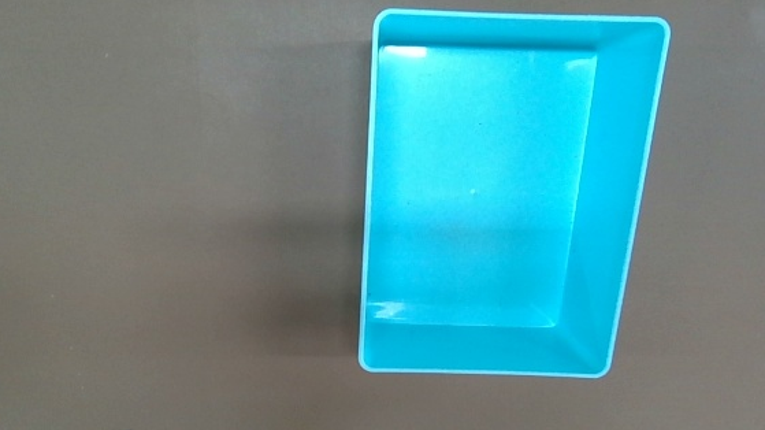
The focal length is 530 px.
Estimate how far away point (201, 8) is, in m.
0.522
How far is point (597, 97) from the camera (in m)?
0.526
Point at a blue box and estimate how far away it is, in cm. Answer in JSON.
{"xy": [511, 121], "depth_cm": 54.3}
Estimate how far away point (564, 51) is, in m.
0.525
